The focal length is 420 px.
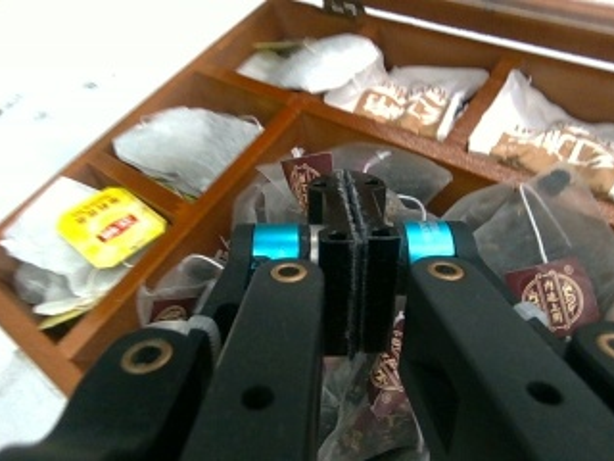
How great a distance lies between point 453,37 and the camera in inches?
6.86

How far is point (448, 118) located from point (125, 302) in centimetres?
13.0

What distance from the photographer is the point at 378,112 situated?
0.168 meters

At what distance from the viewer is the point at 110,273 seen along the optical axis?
0.137m

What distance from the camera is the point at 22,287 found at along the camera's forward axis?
145mm

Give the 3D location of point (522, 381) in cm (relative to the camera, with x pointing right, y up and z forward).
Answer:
(2.7, -1.9, 5.2)

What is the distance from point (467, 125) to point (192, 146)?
10.3 centimetres

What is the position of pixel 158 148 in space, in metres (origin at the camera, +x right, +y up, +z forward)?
(-0.059, 0.032, 0.165)

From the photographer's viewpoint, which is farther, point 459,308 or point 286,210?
point 286,210

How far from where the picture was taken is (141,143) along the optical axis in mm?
168

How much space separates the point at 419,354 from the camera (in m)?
0.077

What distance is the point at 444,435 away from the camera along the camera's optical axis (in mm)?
70

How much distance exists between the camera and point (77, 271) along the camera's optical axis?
0.456 feet

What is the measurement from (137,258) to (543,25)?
166 mm

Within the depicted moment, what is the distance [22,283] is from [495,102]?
7.14 inches

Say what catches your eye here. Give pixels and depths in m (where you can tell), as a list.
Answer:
- yellow-labelled tea bag [108,225]: 0.146 m
- dark tea bag tag [306,173]

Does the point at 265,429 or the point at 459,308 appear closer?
the point at 265,429

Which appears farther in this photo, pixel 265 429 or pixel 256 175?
pixel 256 175
